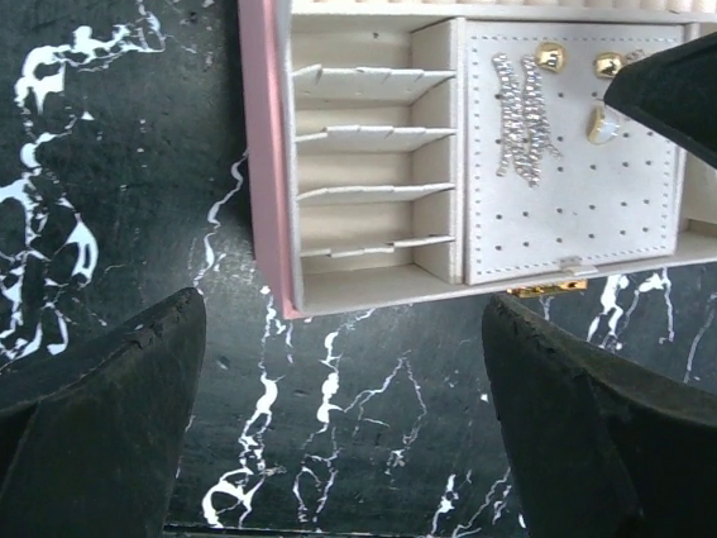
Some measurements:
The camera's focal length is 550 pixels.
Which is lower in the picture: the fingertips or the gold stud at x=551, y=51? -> The fingertips
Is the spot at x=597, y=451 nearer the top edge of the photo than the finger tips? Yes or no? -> No
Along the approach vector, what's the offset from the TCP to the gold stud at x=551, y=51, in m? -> About 0.103 metres
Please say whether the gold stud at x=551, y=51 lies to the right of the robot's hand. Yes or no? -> Yes
